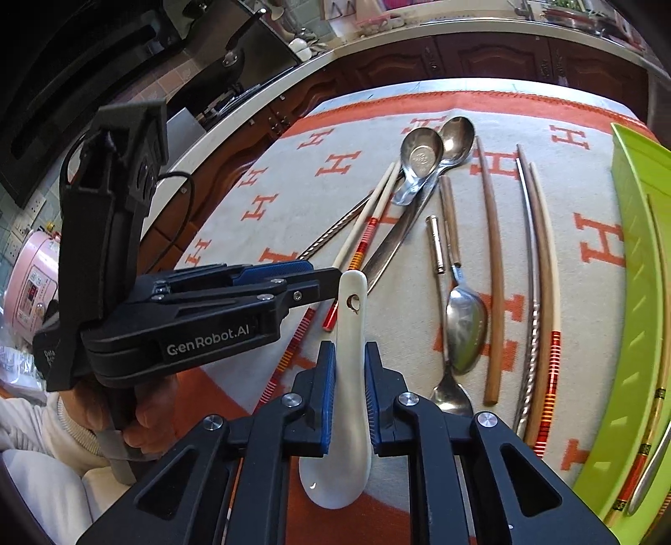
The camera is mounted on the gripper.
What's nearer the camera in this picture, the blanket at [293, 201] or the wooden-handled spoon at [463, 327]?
The wooden-handled spoon is closest.

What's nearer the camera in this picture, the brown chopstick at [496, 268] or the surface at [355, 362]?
The surface at [355, 362] is closest.

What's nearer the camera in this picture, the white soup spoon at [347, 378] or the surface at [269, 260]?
The white soup spoon at [347, 378] is closest.

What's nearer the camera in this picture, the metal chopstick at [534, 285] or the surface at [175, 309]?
The surface at [175, 309] is closest.

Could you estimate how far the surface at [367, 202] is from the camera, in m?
Around 0.21 m.

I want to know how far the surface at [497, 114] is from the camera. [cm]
21 cm or so.

